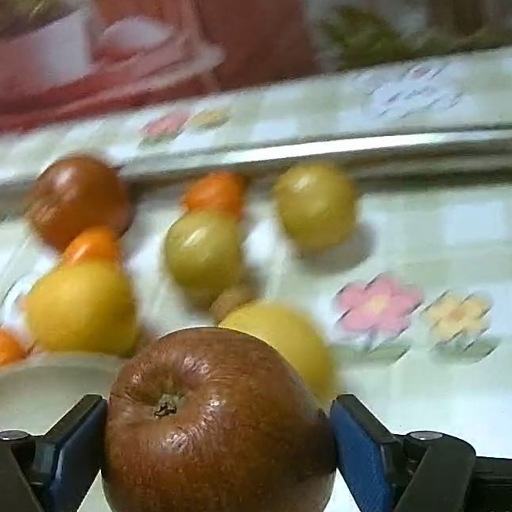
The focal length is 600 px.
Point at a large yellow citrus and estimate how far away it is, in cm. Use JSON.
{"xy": [81, 307], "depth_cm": 28.1}
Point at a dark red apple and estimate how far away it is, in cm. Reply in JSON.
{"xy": [218, 464], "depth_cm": 11.2}
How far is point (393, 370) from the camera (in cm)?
25.3
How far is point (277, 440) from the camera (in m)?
0.12
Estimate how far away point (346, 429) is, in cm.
12.0
